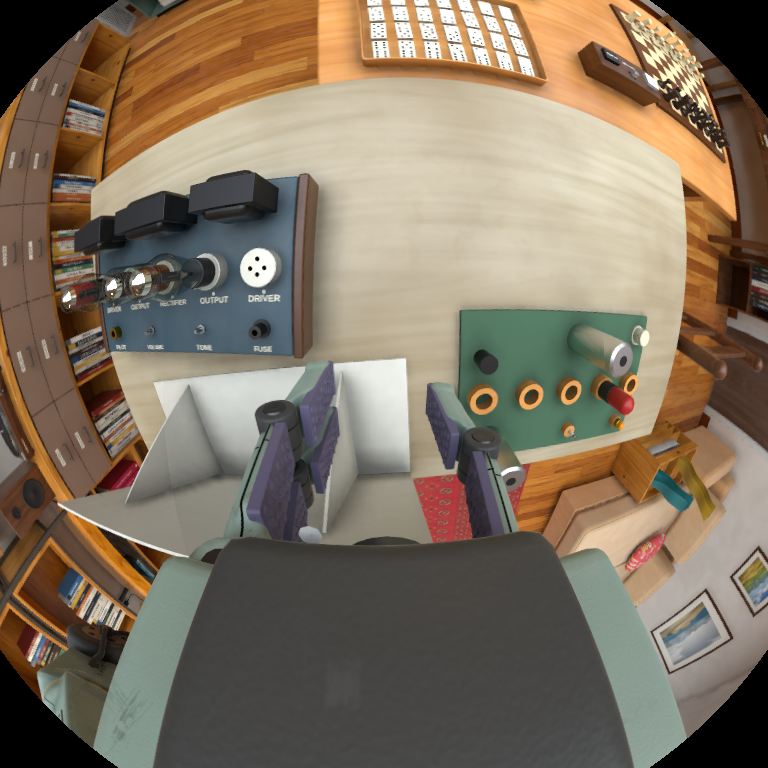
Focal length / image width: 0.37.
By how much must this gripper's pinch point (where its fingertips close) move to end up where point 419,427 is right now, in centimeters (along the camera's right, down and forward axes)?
(5.3, 4.8, 27.2)

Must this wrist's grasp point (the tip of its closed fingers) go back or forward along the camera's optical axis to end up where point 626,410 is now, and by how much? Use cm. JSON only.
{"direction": "forward", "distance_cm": 16.6}

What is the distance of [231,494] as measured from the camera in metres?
0.311

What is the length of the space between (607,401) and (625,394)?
0.123 ft

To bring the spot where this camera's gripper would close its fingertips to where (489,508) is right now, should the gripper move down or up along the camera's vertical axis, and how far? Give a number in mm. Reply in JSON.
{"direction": "down", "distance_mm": 19}

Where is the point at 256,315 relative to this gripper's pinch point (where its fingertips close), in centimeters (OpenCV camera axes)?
(-14.0, -9.1, 15.1)

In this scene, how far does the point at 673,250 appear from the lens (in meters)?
0.274

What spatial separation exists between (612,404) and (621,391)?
0.080 ft

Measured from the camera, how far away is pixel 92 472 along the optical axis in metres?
0.802

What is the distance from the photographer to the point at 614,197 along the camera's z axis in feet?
0.836

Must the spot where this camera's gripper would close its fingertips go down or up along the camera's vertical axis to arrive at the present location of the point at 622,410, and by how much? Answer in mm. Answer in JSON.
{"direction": "down", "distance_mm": 23}

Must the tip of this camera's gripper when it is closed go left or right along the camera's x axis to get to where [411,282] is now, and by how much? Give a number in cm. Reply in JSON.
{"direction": "right", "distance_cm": 3.4}

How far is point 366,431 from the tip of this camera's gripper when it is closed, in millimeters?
277

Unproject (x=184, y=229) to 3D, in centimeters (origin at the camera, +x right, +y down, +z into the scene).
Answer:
(-22.3, -17.3, 22.6)

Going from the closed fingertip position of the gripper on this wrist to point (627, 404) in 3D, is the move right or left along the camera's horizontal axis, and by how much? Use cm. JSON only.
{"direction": "right", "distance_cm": 34.9}

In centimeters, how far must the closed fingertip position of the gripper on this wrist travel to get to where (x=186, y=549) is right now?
18.3

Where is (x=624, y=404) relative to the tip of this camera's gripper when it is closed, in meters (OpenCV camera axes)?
(0.345, 0.014, 0.167)

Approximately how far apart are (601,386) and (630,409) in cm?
6.7

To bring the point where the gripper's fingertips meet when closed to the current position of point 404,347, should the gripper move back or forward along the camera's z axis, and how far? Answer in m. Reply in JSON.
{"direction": "forward", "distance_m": 0.223}

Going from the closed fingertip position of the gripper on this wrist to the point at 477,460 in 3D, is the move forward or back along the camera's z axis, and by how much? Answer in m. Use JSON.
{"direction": "back", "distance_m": 0.045}
